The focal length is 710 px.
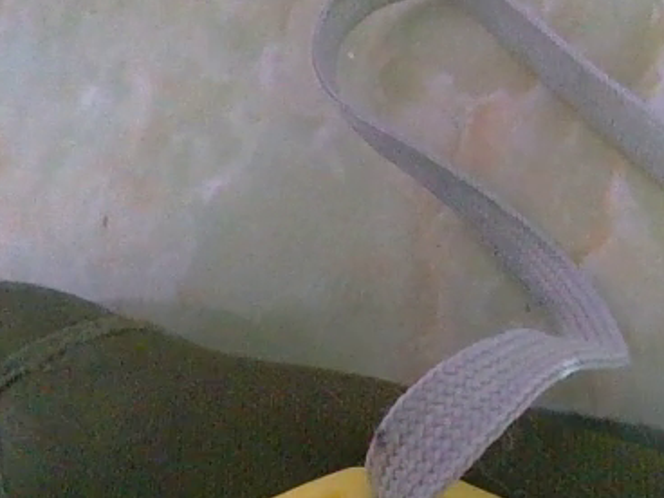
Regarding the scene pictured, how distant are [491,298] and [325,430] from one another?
0.048 meters

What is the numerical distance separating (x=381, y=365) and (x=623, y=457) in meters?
0.070

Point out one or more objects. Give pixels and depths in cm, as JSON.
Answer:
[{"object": "shoe", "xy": [165, 424], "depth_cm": 11.8}]

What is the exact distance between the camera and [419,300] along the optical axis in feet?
0.483

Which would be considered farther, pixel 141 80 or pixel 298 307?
pixel 141 80

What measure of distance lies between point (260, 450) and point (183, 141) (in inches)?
4.26

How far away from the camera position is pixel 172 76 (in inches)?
7.93

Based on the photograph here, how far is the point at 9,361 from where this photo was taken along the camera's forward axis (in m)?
0.146

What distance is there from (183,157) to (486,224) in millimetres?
91

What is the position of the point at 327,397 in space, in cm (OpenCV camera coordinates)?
(-0.1, 2.4, 11.3)

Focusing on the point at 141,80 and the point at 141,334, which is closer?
the point at 141,334

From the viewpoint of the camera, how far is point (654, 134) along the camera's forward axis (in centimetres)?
12.5

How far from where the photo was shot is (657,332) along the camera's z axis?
120mm

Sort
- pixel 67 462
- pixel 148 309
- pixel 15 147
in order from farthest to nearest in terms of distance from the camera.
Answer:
pixel 15 147 → pixel 148 309 → pixel 67 462

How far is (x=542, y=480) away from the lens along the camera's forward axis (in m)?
0.085

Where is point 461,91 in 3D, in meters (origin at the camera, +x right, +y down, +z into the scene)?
(0.028, -0.034, 0.149)

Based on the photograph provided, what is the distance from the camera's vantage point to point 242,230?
17.8cm

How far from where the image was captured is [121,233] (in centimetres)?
20.3
